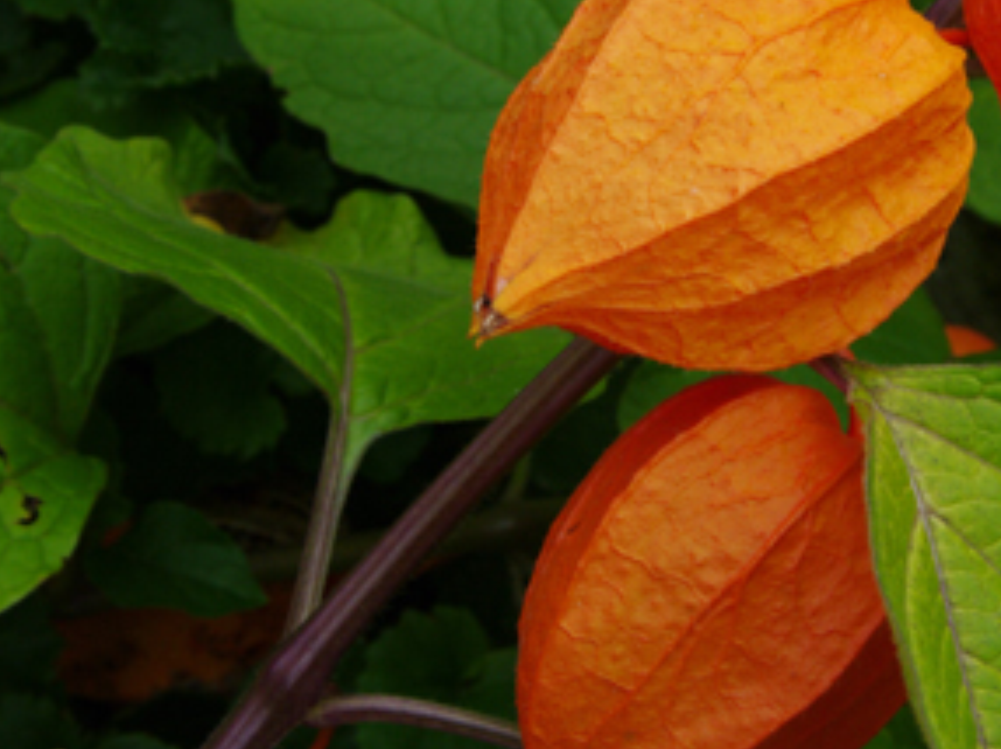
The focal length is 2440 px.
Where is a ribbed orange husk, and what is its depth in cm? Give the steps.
Position in the image: (726, 152)
Endpoints: (474, 327), (922, 19)
Size in the image = √((922 − 474)² + (327 − 19)²) = 544 px
Actual size ≈ 5.0 cm
Distance = focal length × actual size ÷ size in the image = 2440 × 5.0 ÷ 544 = 22.4 cm
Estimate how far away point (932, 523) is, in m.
0.240
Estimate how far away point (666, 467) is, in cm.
24.1
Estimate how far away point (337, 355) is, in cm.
29.5
